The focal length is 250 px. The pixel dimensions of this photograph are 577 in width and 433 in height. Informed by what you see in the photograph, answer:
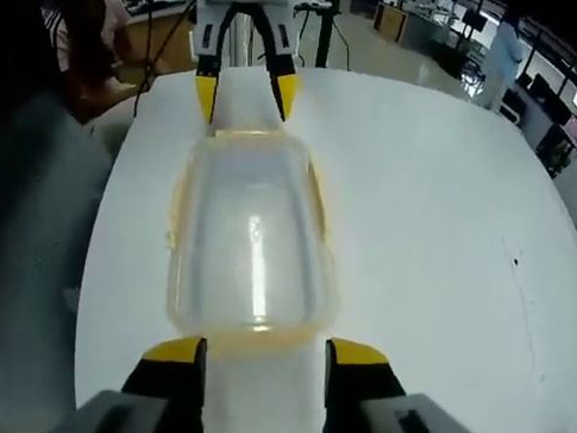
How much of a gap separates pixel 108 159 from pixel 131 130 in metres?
0.07

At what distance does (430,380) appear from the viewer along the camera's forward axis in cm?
18.3

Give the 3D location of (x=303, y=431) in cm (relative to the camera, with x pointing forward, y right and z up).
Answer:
(15.3, 1.9, -18.1)

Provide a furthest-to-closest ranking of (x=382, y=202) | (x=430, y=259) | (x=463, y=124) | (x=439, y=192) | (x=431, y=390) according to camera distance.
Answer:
1. (x=463, y=124)
2. (x=439, y=192)
3. (x=382, y=202)
4. (x=430, y=259)
5. (x=431, y=390)

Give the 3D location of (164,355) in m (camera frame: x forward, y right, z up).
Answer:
(0.074, -0.045, -0.052)

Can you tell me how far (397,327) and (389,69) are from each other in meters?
3.04

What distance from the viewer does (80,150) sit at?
0.24 metres

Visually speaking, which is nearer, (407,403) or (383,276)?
(407,403)

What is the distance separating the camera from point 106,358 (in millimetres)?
158

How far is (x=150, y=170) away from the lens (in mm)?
283

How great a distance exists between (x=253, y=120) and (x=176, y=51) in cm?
157.0

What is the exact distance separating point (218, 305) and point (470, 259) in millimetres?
315

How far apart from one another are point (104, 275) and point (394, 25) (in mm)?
4922

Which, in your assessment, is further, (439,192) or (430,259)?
(439,192)

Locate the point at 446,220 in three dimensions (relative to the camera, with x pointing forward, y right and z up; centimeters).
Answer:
(29.8, 22.1, -0.5)

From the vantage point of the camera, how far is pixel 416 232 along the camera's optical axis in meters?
0.28

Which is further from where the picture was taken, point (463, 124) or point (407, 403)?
point (463, 124)

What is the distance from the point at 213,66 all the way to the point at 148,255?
20.0 centimetres

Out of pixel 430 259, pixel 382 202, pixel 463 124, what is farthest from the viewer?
pixel 463 124

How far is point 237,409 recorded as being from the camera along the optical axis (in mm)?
158

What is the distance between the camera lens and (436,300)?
0.23 m

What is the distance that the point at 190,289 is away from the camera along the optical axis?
0.21 metres

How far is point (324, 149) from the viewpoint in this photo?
13.32 inches
